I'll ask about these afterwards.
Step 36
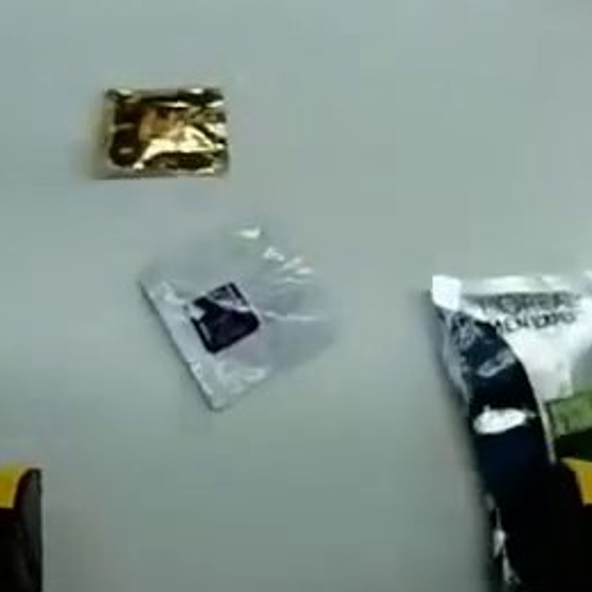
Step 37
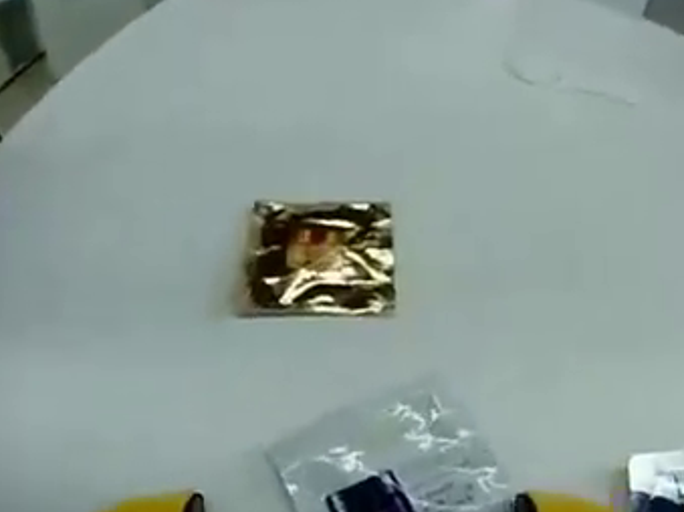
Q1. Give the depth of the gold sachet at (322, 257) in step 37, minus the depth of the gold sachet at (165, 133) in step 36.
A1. -5.0 centimetres

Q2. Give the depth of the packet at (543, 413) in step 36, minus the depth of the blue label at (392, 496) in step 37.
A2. 5.7 centimetres

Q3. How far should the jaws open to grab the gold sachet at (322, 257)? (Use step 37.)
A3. ~6.3 centimetres

